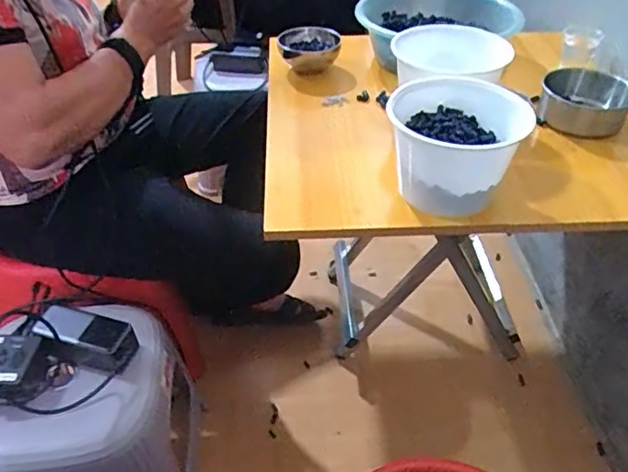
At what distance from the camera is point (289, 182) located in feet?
2.62

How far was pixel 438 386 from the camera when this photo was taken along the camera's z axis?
3.658 feet

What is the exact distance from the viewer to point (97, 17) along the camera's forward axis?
3.321 ft

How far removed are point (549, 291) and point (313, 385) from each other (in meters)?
0.55

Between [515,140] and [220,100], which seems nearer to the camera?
[515,140]

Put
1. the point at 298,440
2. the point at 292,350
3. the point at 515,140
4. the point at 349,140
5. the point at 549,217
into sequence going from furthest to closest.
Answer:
1. the point at 292,350
2. the point at 298,440
3. the point at 349,140
4. the point at 549,217
5. the point at 515,140

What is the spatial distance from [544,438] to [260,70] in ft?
3.77

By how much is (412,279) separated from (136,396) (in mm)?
517

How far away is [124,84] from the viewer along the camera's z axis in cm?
77.5

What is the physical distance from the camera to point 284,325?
1191 millimetres

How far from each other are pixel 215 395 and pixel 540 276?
2.482 ft

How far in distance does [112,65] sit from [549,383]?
0.96 metres

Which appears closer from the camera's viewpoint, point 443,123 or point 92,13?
point 443,123

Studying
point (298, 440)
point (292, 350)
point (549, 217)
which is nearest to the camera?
point (549, 217)

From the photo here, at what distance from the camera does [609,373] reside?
3.394 ft

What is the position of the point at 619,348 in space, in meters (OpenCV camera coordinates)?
(0.560, 0.205, 1.021)

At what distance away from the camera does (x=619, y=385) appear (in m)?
1.01

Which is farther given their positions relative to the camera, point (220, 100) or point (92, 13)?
point (220, 100)

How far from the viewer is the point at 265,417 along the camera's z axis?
105.0 cm

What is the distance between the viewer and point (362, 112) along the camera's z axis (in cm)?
94.3

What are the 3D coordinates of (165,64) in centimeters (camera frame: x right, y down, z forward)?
(-54.5, -62.6, 203.8)

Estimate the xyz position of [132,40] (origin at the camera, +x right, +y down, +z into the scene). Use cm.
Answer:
(-27.4, -29.5, 84.0)

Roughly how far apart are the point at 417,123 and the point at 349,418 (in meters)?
0.59
